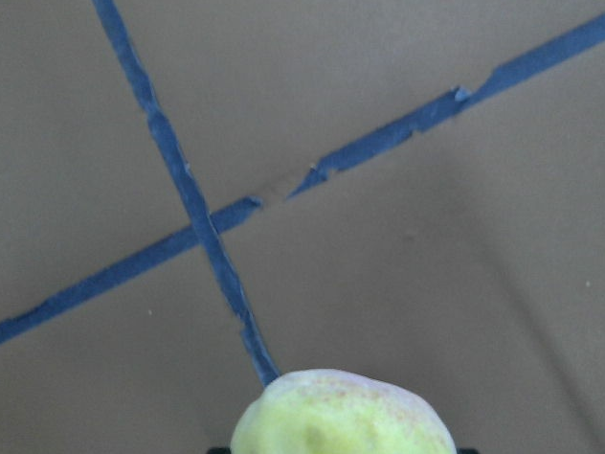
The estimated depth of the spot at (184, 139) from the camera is 21 cm.
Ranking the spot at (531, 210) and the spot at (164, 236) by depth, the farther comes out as the spot at (164, 236).
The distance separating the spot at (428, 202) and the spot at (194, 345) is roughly 13 cm.
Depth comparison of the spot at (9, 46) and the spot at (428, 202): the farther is the spot at (9, 46).
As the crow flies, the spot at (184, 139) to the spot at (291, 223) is 7 cm.
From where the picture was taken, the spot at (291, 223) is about 20 cm away.
